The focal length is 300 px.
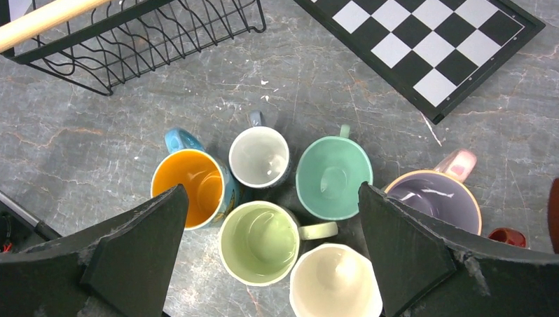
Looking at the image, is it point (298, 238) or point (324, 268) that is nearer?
point (324, 268)

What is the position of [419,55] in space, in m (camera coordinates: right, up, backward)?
(0.174, 0.128, -0.375)

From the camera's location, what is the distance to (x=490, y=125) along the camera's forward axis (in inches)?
14.99

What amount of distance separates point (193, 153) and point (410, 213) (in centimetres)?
26.3

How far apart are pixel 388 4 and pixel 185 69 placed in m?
0.307

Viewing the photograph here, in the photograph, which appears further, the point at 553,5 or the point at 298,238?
the point at 553,5

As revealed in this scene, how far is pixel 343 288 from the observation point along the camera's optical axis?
0.284 metres

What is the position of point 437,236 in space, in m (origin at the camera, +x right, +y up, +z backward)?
(0.043, -0.021, -0.082)

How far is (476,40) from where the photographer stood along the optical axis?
0.367 metres

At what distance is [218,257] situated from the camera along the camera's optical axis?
0.411 metres

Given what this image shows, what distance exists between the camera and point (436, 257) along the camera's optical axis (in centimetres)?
7.9

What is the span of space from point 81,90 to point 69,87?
0.084 feet

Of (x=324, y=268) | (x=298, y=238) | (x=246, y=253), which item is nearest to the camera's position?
(x=324, y=268)

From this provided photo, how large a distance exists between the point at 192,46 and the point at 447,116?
389mm

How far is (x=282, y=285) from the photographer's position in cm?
39.0

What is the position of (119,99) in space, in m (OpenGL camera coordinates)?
(-0.262, 0.097, -0.488)

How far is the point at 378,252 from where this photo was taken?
0.122 metres

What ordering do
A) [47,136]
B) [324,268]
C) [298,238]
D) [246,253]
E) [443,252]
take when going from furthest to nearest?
[47,136], [246,253], [298,238], [324,268], [443,252]

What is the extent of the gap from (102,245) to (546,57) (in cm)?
51.3

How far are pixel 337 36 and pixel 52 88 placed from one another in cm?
48.8

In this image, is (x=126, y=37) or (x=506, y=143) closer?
(x=506, y=143)

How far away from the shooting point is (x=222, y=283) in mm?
404

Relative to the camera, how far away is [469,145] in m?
0.381
